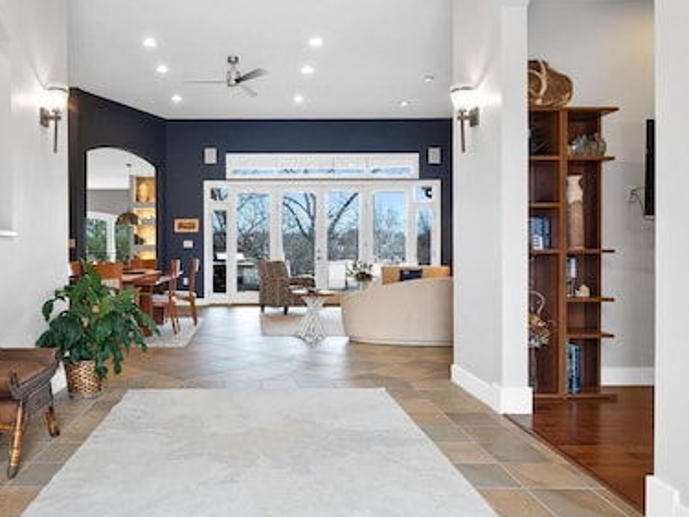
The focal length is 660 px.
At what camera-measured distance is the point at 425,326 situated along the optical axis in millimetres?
6955

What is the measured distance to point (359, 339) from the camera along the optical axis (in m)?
7.31

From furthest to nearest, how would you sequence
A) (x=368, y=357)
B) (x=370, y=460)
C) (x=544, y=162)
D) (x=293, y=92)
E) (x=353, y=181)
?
(x=353, y=181), (x=293, y=92), (x=368, y=357), (x=544, y=162), (x=370, y=460)

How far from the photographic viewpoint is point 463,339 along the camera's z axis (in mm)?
4913

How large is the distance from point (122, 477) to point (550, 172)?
3368 mm

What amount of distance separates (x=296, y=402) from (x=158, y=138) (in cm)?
801

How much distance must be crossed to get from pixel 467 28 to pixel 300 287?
556cm

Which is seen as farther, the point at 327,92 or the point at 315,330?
the point at 327,92

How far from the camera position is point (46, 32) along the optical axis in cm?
430

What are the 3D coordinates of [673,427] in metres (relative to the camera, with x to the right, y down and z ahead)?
(1.13, 0.59, 2.43)

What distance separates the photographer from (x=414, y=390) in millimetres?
4709

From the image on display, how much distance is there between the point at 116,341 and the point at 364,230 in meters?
8.36

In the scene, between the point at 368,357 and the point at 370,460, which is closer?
the point at 370,460

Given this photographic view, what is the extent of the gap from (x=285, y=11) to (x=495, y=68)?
265cm

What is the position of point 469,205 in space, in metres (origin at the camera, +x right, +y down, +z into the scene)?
(0.86, -0.37, 4.78)

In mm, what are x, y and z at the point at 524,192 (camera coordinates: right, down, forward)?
(1086, -403, 4208)

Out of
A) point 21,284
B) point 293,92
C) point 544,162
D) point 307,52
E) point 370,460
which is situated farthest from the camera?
point 293,92

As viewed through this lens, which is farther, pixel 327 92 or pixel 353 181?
pixel 353 181

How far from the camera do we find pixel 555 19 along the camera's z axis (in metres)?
5.20

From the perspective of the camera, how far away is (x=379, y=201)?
39.8 ft

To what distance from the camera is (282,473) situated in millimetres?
2862

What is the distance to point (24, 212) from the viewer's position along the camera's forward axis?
386 centimetres

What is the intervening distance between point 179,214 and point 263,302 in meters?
2.60
